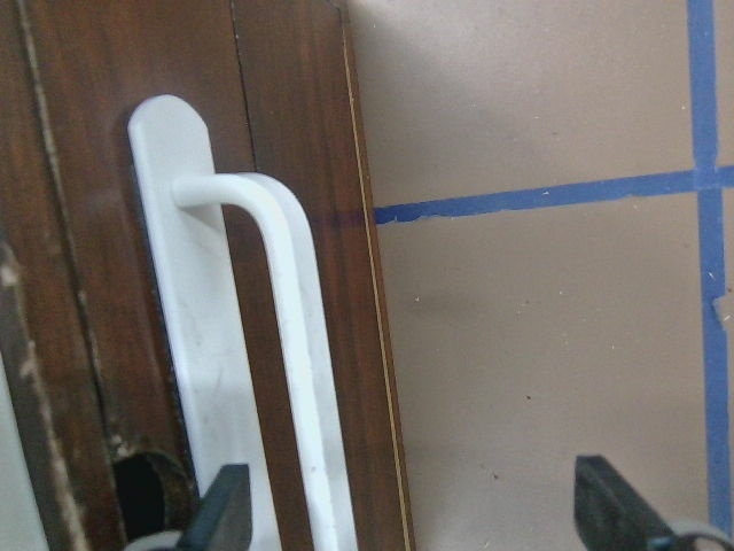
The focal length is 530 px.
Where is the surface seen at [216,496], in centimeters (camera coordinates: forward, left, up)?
(12.6, 3.6, -5.2)

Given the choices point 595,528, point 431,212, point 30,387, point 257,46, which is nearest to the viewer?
point 30,387

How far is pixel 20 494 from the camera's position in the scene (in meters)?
0.10

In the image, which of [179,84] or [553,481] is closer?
[179,84]

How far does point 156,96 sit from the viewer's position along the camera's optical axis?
132mm

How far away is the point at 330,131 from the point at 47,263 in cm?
16.1

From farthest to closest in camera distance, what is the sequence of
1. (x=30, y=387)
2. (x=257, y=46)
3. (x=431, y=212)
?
(x=431, y=212) > (x=257, y=46) > (x=30, y=387)

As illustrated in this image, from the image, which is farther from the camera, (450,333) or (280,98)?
(450,333)

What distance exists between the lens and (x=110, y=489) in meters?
0.12

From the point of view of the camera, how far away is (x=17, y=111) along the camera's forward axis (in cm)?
10.2

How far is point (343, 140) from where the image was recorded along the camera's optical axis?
0.26 metres

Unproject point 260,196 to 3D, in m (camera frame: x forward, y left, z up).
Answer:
(0.128, 0.026, 0.019)

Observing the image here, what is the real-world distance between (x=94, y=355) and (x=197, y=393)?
31mm

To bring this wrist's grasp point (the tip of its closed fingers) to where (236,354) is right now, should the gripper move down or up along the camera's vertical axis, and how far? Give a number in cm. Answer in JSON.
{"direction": "up", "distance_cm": 3.6}

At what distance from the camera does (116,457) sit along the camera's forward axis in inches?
4.66

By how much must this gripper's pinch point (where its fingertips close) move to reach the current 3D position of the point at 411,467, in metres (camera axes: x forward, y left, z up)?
(0.153, -0.013, -0.054)

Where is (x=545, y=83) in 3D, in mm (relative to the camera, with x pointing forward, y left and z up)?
(251, -83, 92)

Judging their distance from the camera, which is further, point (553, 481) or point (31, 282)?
point (553, 481)

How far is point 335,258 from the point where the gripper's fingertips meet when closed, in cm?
10.7

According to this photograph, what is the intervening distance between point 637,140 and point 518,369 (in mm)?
125

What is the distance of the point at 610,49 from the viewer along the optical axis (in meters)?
0.24

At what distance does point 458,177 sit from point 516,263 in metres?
0.05

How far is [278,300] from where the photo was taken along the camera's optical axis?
131 millimetres

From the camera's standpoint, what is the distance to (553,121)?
0.25 metres

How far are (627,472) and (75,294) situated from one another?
0.27 m

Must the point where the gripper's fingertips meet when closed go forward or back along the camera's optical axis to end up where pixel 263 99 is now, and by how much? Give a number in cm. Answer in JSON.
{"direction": "forward", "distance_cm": 3.0}

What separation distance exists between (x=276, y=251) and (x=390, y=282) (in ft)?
0.56
